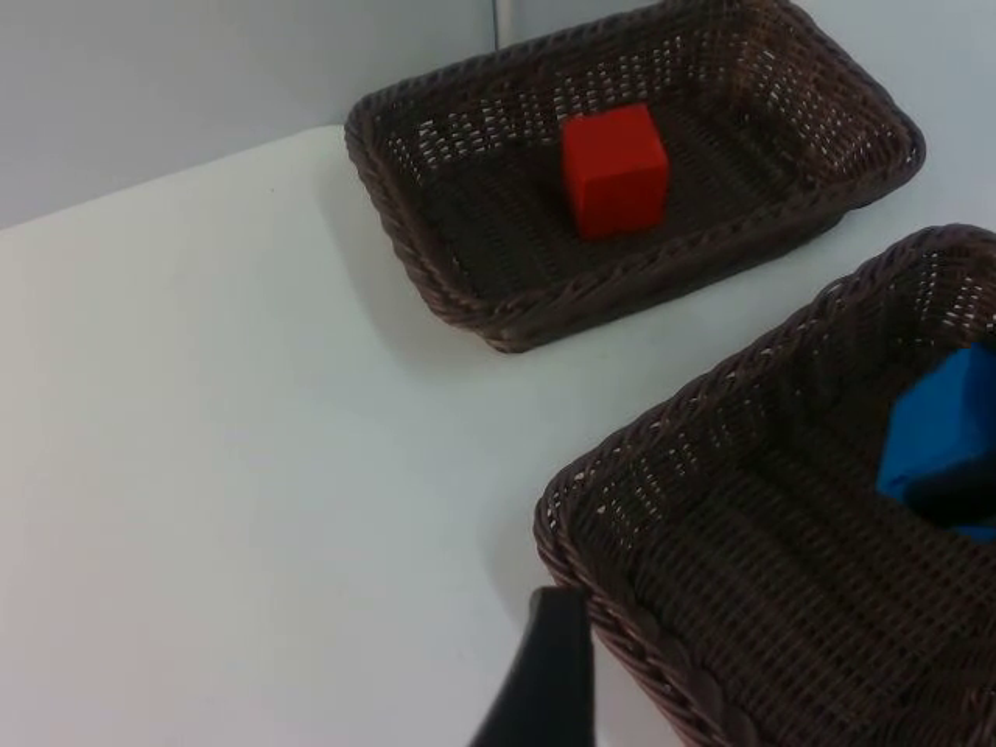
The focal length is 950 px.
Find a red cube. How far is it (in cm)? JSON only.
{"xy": [617, 167], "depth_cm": 52.5}
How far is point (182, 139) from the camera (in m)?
0.618
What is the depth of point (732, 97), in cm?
62.8
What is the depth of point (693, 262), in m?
0.493
